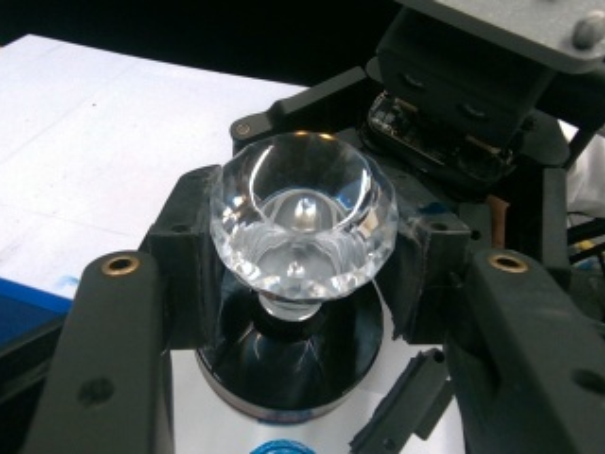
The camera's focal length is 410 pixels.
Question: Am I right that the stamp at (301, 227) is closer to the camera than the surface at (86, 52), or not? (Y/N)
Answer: Y

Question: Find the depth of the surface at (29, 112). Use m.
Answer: roughly 0.362 m

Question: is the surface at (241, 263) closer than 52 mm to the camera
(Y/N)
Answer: N

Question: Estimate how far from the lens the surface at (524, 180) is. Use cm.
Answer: roughly 14.4 cm

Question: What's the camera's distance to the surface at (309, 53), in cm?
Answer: roughly 74.2 cm

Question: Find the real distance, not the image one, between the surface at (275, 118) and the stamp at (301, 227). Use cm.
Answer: roughly 8.7 cm

